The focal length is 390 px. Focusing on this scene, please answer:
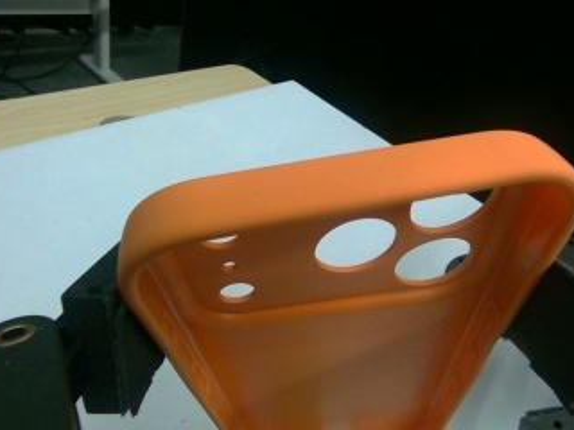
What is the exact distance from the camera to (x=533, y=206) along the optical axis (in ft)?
0.226

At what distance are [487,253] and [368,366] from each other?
49mm

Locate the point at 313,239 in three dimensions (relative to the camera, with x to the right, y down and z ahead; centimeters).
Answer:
(0.5, 0.5, 7.4)

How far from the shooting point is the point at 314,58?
1.014m

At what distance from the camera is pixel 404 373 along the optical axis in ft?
0.379

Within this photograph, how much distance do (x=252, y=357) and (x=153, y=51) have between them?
84.07 inches

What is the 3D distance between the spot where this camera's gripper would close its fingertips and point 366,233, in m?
0.239

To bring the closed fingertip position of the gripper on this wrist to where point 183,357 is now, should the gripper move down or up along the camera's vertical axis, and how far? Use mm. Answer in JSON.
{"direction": "down", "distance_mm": 23}

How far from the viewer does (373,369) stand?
0.111m

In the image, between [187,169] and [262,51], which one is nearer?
[187,169]

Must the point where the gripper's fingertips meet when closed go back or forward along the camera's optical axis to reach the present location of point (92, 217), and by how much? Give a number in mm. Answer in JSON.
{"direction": "forward", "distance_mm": 163}

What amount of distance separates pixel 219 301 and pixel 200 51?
5.034 feet

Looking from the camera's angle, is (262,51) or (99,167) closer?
(99,167)

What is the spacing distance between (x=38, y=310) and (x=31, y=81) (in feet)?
5.318

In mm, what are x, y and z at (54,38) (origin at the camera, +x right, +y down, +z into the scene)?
(-1028, -784, 1748)

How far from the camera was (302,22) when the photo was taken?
1.025 metres

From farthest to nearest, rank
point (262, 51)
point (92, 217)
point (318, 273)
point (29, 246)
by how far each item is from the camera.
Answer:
point (262, 51), point (92, 217), point (29, 246), point (318, 273)

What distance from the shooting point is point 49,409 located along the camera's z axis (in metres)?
0.051

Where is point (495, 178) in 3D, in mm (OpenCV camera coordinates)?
(31, -6, 57)

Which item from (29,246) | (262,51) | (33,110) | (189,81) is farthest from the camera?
(262,51)

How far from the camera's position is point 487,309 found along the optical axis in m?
0.089

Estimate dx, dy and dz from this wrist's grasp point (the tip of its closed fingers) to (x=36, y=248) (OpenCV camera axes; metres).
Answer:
(-0.170, 0.013, 0.134)

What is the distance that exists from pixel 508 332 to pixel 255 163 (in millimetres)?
305

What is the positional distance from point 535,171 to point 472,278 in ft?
0.116

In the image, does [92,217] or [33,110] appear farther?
[33,110]

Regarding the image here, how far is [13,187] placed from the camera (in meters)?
0.276

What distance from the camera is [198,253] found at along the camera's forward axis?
0.245ft
